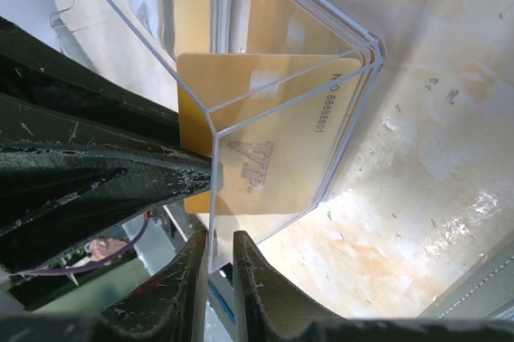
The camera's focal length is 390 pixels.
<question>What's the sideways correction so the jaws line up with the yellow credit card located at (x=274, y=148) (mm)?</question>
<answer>Looks like 20mm to the right.</answer>
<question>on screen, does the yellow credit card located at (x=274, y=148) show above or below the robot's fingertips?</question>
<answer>In the image, the yellow credit card located at (x=274, y=148) is above the robot's fingertips.</answer>
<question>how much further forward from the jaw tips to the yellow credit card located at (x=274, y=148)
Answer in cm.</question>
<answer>2.0cm from the fingertips.</answer>
